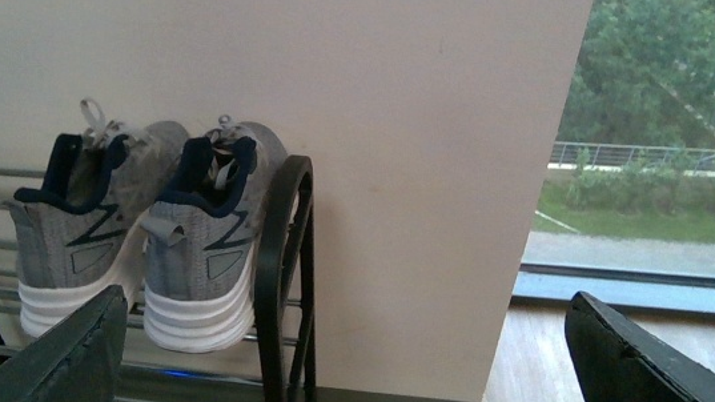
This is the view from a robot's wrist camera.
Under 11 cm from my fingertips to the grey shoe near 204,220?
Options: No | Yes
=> No
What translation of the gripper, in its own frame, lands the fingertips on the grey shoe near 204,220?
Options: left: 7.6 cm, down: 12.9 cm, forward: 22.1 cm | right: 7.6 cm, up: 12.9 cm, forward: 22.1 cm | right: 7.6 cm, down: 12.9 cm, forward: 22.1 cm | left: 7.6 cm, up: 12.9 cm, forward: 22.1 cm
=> left: 7.6 cm, down: 12.9 cm, forward: 22.1 cm
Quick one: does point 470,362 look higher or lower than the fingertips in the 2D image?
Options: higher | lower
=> lower
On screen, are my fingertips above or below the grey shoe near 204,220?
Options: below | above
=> below
